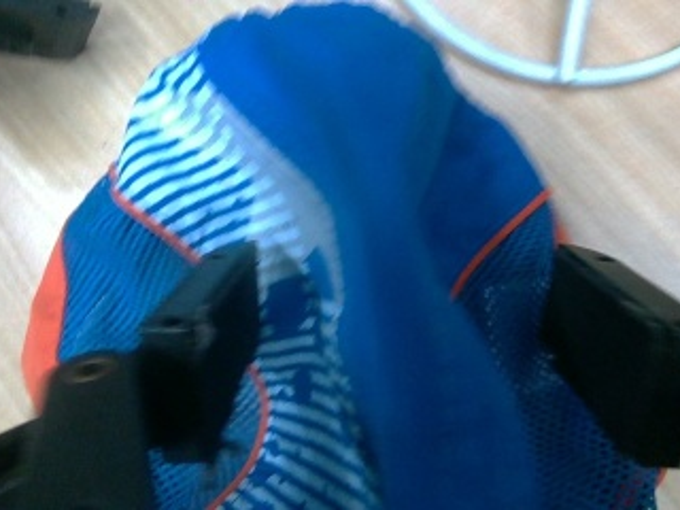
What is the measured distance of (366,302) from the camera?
81 millimetres

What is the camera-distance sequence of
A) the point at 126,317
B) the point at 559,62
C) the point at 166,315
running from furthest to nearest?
1. the point at 559,62
2. the point at 126,317
3. the point at 166,315

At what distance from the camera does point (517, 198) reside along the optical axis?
108mm

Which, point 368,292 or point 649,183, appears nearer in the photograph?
point 368,292

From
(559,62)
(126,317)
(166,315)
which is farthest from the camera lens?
(559,62)

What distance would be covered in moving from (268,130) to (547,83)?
4.14 inches

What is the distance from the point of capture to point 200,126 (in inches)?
3.96

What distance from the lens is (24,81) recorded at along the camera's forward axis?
0.521 feet

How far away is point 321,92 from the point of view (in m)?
0.083

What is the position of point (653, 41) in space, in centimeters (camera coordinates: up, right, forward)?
(7.0, 10.3, 14.6)

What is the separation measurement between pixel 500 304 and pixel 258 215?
5.3cm

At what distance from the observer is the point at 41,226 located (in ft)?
0.506

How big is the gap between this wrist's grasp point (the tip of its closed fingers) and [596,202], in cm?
7.9

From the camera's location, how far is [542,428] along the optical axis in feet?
0.296

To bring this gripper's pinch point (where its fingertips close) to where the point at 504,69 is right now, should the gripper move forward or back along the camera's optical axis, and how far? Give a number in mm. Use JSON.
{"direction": "forward", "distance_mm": 35}

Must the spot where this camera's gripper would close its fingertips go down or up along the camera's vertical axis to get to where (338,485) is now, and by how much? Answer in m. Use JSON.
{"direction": "down", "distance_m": 0.042}

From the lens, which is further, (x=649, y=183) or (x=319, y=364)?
(x=649, y=183)

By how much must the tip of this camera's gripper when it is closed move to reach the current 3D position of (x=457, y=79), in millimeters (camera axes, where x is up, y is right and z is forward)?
(64, 26, 37)

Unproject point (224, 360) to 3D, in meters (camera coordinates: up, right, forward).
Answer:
(-0.017, -0.018, 0.074)

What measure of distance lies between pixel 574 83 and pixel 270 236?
11.4 centimetres

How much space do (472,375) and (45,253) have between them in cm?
14.0

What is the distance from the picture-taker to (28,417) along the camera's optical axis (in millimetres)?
149

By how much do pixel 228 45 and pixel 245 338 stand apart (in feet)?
0.180

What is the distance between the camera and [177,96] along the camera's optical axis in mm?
101

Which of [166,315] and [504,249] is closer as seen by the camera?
[166,315]

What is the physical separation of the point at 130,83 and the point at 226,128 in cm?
8.2

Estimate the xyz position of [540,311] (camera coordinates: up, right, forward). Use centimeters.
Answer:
(-1.2, 4.2, 9.5)
